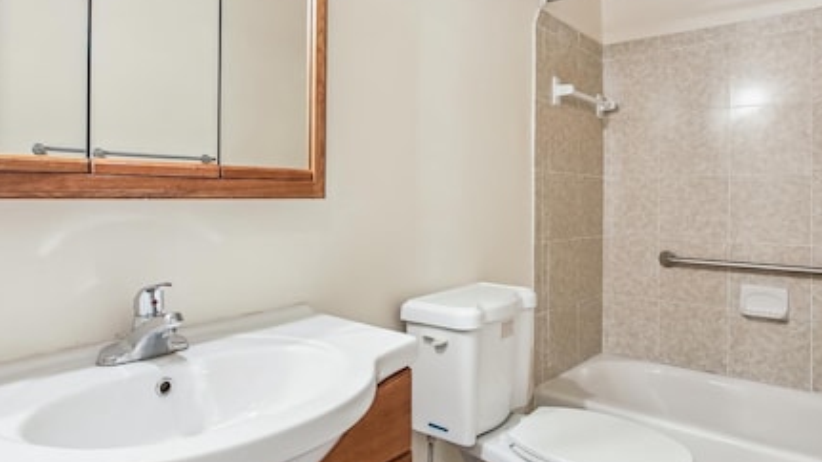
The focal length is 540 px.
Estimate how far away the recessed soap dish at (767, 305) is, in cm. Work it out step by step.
Endpoints: (739, 302), (789, 302)
True size ≈ 21.3 cm
Size in the image = 789 − 739 = 50 px
Depth = focal length × true size ÷ size in the image = 540 × 21.3 ÷ 50 = 230.0 cm
